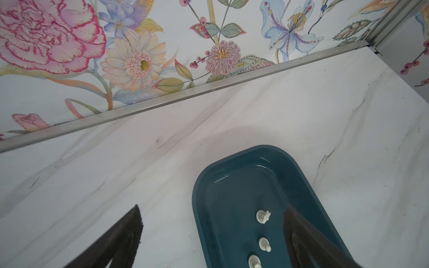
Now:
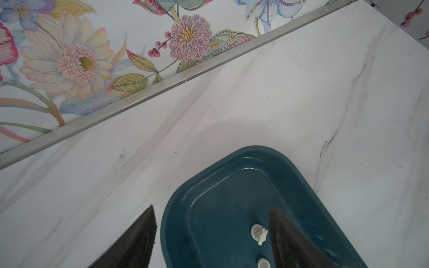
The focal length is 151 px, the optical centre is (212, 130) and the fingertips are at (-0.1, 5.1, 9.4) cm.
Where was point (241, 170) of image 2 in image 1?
[253, 166]
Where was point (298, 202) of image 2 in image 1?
[297, 197]
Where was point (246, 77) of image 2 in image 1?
[264, 94]
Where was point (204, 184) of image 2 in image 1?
[221, 172]
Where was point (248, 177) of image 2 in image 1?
[257, 173]
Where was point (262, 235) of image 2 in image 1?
[265, 216]
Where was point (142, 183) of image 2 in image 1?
[172, 163]
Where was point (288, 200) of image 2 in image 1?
[288, 195]
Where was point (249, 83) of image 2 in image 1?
[266, 100]
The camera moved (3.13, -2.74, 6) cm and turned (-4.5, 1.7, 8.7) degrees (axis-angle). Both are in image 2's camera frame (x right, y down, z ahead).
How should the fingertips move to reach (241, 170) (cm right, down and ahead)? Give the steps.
Match in image 1: (253, 166)
Lens distortion: small
Corrected for the turn = (253, 166) rotated by (4.5, -1.7, -8.7) degrees = (252, 147)
Shift in y = 147 - 170 = -23 px
Pixels from centre = 147 - 130 = 17 px
Depth = (focal length · move down - pixels from centre · move ahead) / shift = (151 · (-2.74) - 17 · 6) / (-23) = (-413.74 - 102) / (-23) = -515.74 / (-23) = 22.4 cm
Right of the camera ≈ 4.3 cm
Down from the camera ≈ 5.6 cm
From the fingertips = (right, down, depth) - fingertips = (4.3, 5.6, 22.4) - (-0.1, 5.1, 9.4) = (4.4, 0.5, 13.0) cm
Would closing now pinch that exact spot? no
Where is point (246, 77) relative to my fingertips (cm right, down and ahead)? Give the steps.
Match in image 1: (264, 94)
Lens distortion: small
Corrected for the turn = (264, 94) rotated by (4.5, -1.7, -8.7) degrees = (253, 74)
Shift in x = 253 - 246 = 7 px, too small to triangulate
Estimated depth ≈ 29.3 cm
Right of the camera ≈ 6.5 cm
Down from the camera ≈ -9.6 cm
From the fingertips = (right, down, depth) - fingertips = (6.5, -9.6, 29.3) - (-0.1, 5.1, 9.4) = (6.6, -14.7, 19.9) cm
Would closing now pinch that exact spot? no
